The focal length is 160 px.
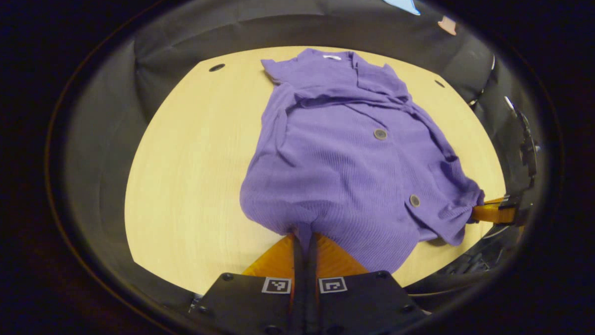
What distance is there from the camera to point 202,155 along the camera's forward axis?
0.23m

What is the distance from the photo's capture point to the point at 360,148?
0.715 feet

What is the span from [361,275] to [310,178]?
144 millimetres

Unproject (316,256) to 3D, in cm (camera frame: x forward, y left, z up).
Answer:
(10.2, -1.3, -7.6)

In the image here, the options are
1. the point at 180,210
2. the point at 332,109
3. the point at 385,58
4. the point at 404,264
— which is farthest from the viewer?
the point at 385,58

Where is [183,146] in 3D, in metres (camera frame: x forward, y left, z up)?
(0.235, 0.211, 0.044)

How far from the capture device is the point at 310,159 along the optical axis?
0.21 meters

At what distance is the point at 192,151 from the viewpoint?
231 millimetres

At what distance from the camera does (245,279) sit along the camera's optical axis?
63 mm

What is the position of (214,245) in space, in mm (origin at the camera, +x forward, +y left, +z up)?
(166, 112, -116)

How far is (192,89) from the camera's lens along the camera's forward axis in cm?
32.7

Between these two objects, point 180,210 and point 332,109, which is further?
point 332,109

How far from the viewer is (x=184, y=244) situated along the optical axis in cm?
16.0

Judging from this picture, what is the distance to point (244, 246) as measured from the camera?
164mm

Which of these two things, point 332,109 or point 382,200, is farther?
point 332,109

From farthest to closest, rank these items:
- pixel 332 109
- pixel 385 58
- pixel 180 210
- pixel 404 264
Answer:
pixel 385 58, pixel 332 109, pixel 180 210, pixel 404 264

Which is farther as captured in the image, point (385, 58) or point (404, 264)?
point (385, 58)

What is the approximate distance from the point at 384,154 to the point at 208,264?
312mm

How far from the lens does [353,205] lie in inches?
7.10

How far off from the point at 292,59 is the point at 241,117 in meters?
0.25

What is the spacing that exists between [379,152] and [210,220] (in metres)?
0.27

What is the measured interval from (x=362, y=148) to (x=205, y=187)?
0.24 metres

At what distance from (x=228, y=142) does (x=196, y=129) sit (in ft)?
0.30
